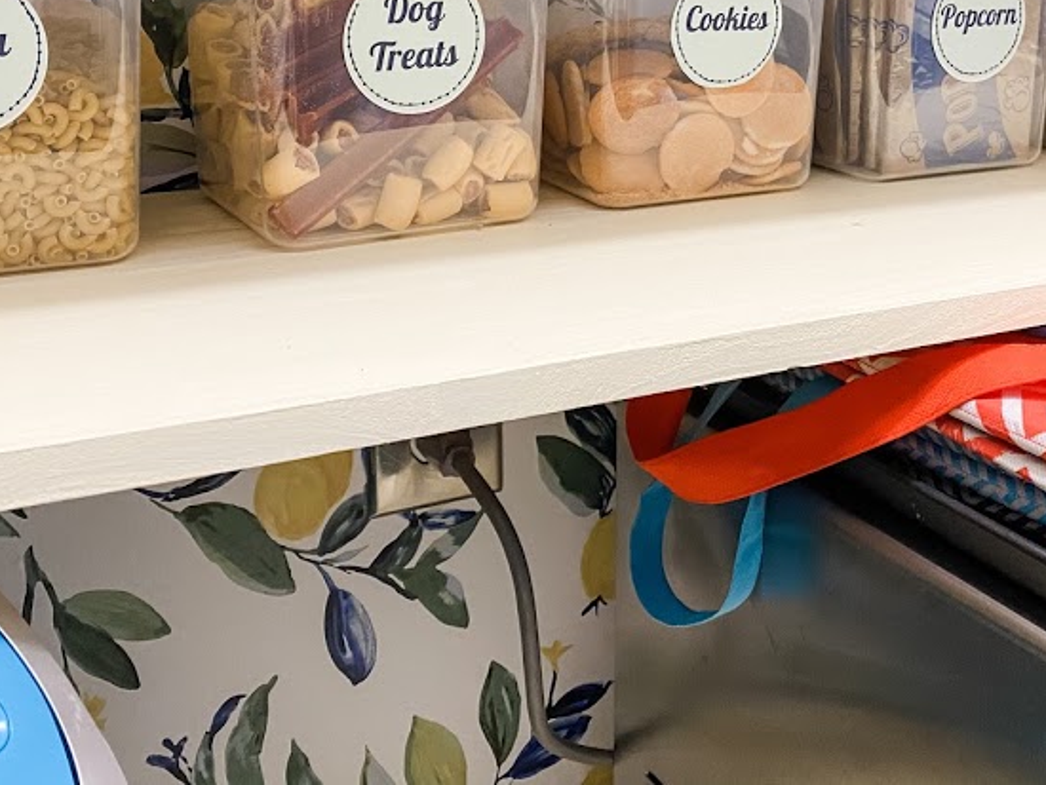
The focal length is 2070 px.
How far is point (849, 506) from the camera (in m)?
0.902
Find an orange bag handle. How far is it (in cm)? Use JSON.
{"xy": [864, 413], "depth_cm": 85.9}
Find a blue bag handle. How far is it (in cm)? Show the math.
Location: (660, 519)
Edges: (653, 616), (814, 379)
Size in pixels = sqrt((814 - 653)^2 + (616 - 379)^2) = 287 px
Actual size ≈ 13.7 cm
Distance = focal length * actual size / size in pixels = 2070 * 13.7 / 287 = 98.8 cm
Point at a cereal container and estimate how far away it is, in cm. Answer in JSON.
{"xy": [364, 31], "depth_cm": 85.3}
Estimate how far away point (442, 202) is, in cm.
89.0
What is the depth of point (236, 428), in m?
0.698
